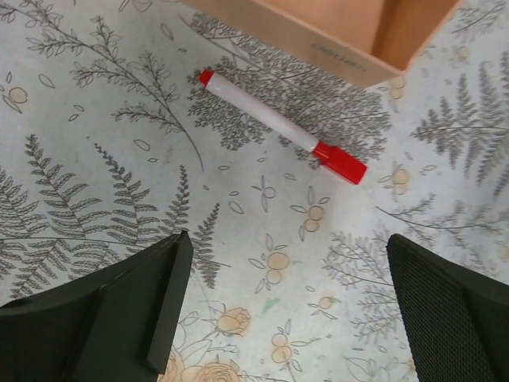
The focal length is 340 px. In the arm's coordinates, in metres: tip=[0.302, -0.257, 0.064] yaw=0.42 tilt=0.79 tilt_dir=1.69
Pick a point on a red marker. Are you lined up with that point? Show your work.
Red marker: pixel (336, 159)
Where the gripper would land if lowered vertically: (263, 216)
Error right in the picture ~ 0.040 m
Error up in the picture ~ 0.033 m
Picture right, in the arm's axes = (cos(yaw), sin(yaw)) = (cos(0.42), sin(0.42)) = (0.913, 0.408)
Picture up, in the arm's axes = (-sin(yaw), cos(yaw)) = (-0.408, 0.913)
Move = error right * picture right + error up * picture up = 0.040 * (0.913, 0.408) + 0.033 * (-0.408, 0.913) = (0.023, 0.046) m
New position = tip + move = (0.302, -0.257) + (0.023, 0.046) = (0.325, -0.211) m
Distance to move = sqrt(0.023**2 + 0.046**2) = 0.051 m
Lined up (within 0.02 m)? 0.051 >= 0.02, so no
